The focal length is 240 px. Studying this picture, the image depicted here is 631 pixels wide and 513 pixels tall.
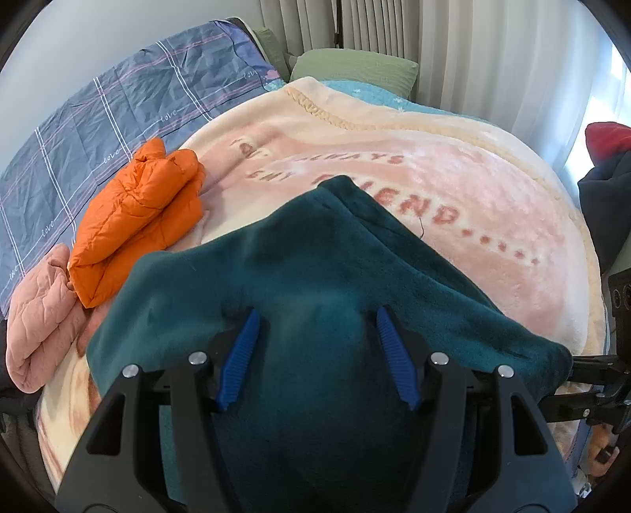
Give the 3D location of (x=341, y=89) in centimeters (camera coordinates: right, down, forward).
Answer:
(8.3, -52.9, 66.3)

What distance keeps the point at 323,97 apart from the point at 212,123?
307mm

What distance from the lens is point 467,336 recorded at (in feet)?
0.353

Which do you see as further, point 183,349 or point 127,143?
point 127,143

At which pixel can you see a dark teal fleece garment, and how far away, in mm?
[315,276], 136 mm

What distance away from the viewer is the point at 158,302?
0.126 meters

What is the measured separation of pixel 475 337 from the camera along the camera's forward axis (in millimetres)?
106

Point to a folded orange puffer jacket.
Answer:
(138, 213)

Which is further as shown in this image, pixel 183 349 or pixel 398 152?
pixel 398 152

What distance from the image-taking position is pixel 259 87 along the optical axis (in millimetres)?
793

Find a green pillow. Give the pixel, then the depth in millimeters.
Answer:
[355,71], 706 millimeters

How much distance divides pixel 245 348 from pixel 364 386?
0.180ft

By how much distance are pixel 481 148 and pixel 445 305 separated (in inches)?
13.54

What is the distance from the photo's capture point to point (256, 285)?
0.444ft

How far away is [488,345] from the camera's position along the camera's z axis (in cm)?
10.3

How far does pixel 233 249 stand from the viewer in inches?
5.87

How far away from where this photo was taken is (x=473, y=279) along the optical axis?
19.3 cm

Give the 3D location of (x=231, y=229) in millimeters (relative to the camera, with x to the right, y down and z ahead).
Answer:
(-97, -25, 267)

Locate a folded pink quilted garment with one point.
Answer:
(40, 327)

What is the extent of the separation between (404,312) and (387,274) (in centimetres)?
2.5

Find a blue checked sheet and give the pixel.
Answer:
(118, 110)
